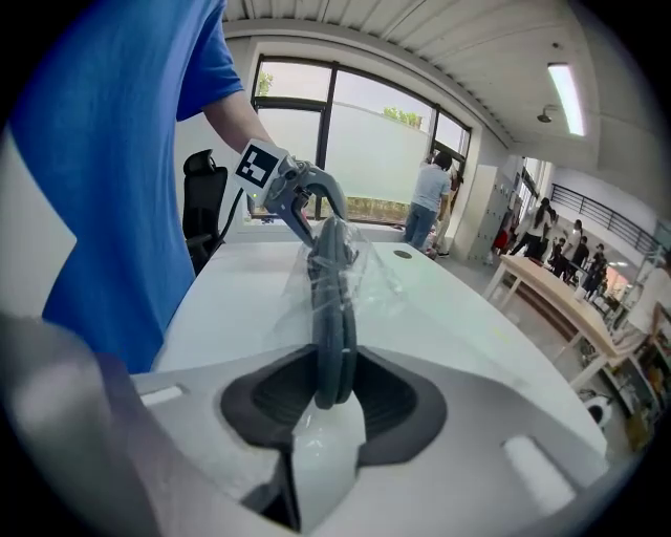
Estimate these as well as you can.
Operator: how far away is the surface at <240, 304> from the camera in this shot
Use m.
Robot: 0.219 metres
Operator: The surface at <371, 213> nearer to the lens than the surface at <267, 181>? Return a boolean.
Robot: false
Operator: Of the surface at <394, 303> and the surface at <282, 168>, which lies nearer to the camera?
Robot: the surface at <282, 168>
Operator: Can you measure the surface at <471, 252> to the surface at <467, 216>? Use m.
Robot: 0.659 metres
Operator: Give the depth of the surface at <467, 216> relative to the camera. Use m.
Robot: 2.311 metres
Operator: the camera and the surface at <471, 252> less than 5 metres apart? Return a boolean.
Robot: true
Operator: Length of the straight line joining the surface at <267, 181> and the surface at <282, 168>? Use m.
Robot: 0.029 metres
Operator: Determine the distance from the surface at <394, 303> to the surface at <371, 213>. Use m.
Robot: 2.405 metres
